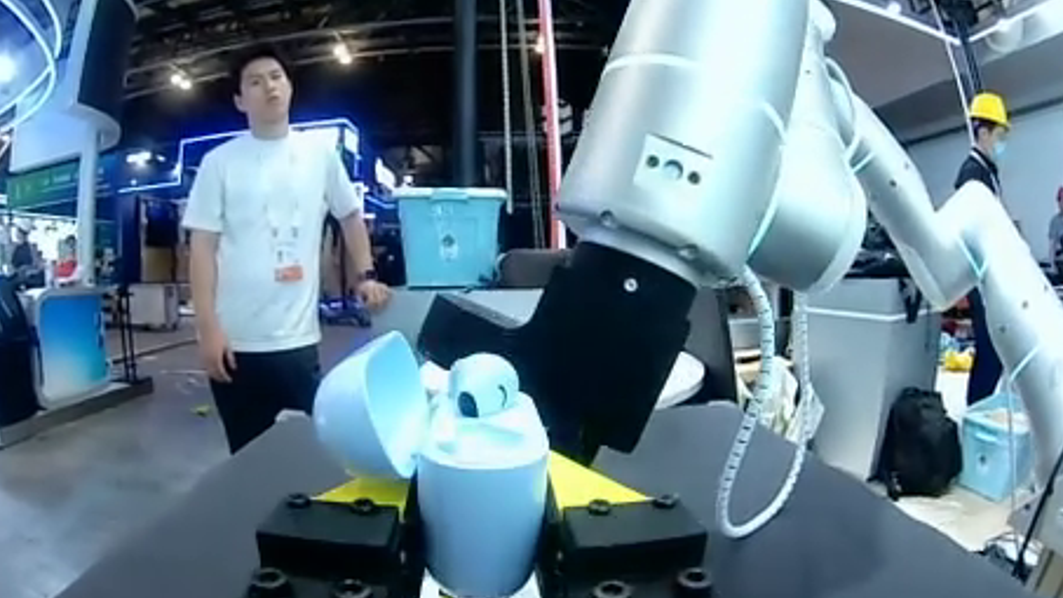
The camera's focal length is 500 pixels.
> Checking: how far is the earbud at pixel [482, 381] from my camera right now (inches)? No need to be exact.
4 in
> narrower than 1 in, the earbud at pixel [482, 381]?
yes
